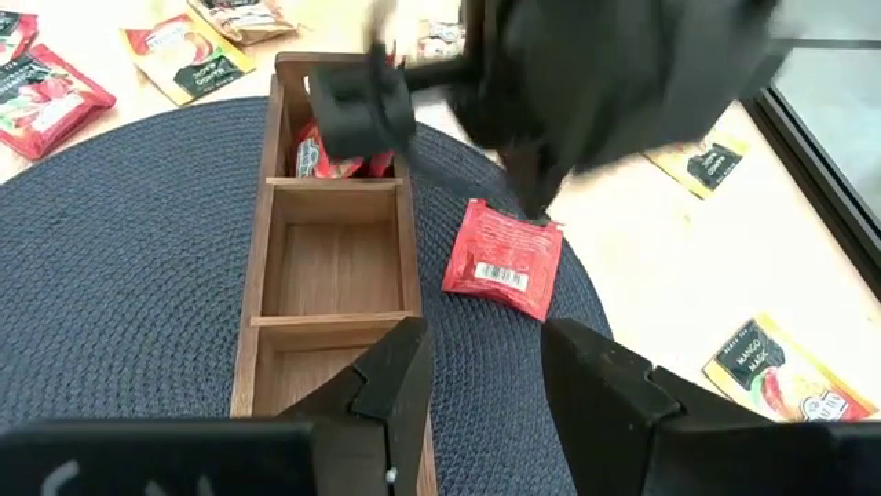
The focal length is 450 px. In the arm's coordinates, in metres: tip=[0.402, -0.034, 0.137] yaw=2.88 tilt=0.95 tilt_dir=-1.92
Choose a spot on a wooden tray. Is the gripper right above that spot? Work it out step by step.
Wooden tray: at (335, 262)
Going straight down, the gripper lands at: (432, 435)
Error right in the picture ≈ -0.057 m
Error up in the picture ≈ 0.086 m
Picture right, in the arm's axes = (cos(yaw), sin(yaw)) = (cos(2.88), sin(2.88)) = (-0.966, 0.259)
Picture up, in the arm's axes = (-sin(yaw), cos(yaw)) = (-0.259, -0.966)
Move = error right × picture right + error up × picture up = -0.057 × (-0.966, 0.259) + 0.086 × (-0.259, -0.966) = (0.033, -0.098) m
New position = tip + move = (0.402, -0.034) + (0.033, -0.098) = (0.435, -0.132) m
Distance to move = √(0.033² + (-0.098)²) = 0.103 m
Lined up (within 0.02 m)? 0.103 ≥ 0.02, so no
